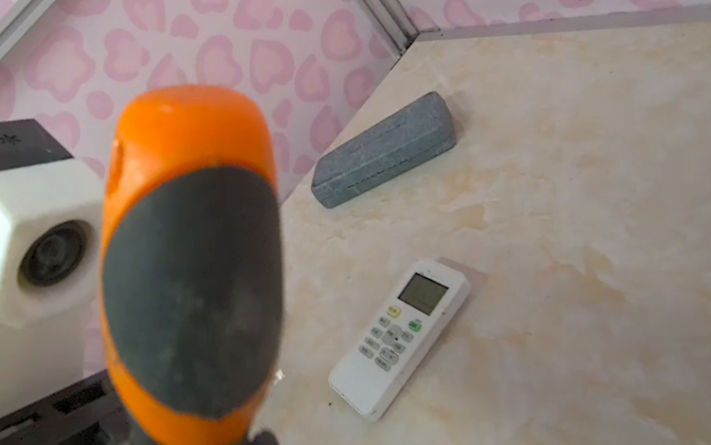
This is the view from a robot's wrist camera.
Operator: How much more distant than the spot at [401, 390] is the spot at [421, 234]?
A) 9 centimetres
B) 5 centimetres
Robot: A
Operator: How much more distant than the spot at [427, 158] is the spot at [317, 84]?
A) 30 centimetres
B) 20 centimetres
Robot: B
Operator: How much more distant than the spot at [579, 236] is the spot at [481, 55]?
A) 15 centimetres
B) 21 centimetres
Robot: B
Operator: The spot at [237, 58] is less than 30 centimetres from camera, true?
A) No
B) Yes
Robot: A
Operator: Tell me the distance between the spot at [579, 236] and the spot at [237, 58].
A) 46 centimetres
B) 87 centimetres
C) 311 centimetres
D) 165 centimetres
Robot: A
